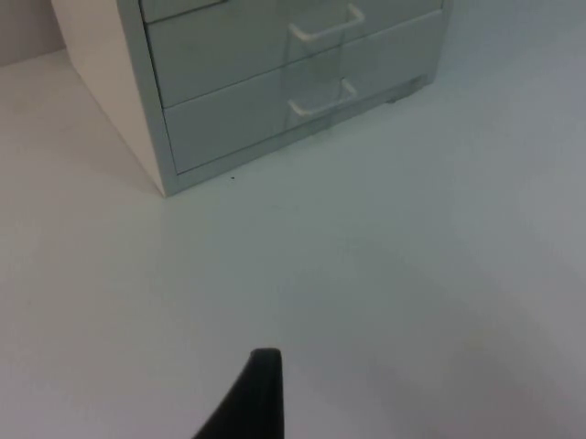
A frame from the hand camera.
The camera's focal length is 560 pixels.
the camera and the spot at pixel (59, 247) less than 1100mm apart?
Yes.

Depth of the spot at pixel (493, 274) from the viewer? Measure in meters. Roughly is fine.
About 0.49m from the camera.

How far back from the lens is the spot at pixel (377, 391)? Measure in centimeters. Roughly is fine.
About 42cm.

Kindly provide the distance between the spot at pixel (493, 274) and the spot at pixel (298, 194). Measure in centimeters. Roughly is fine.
Best guess: 19cm.

